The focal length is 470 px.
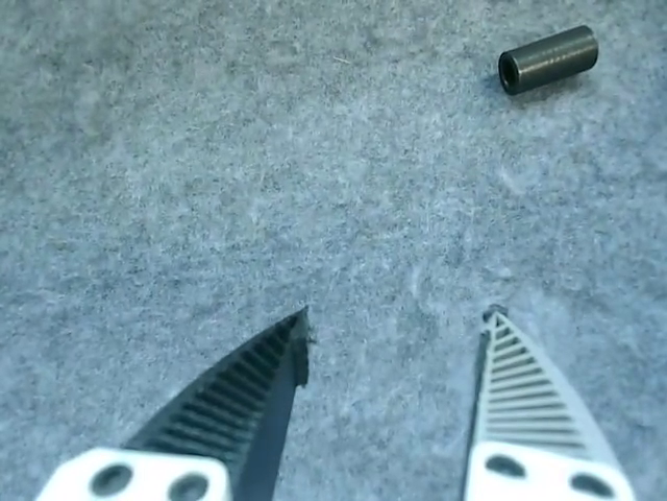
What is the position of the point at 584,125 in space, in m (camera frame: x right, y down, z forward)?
(0.104, -0.052, 0.196)

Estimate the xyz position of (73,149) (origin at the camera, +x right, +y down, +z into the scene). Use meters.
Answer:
(-0.119, -0.046, 0.216)

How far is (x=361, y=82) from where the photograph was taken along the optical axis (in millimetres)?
208

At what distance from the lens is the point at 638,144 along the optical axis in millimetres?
193

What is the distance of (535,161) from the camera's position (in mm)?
196

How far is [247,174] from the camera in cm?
20.6

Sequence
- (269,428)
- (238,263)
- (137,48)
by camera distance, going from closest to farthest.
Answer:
1. (269,428)
2. (238,263)
3. (137,48)

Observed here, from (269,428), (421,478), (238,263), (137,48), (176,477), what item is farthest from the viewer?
(137,48)

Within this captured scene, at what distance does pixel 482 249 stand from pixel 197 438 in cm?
14.0

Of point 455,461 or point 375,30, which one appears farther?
point 375,30

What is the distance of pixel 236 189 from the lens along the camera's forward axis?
8.09 inches

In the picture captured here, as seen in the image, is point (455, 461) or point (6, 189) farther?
point (6, 189)

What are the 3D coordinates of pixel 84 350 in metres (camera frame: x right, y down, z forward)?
(-0.106, 0.043, 0.200)

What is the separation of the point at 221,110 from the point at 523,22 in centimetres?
13.9

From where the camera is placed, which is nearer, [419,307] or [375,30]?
[419,307]

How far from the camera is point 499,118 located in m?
0.200

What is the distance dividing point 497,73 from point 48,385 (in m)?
0.233

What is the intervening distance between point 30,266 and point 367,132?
6.30 inches

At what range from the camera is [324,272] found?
0.196m

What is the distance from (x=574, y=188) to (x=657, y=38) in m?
0.077

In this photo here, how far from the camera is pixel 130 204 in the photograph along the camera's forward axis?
209 mm

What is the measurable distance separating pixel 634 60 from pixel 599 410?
145 millimetres

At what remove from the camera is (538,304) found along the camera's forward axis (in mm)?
186
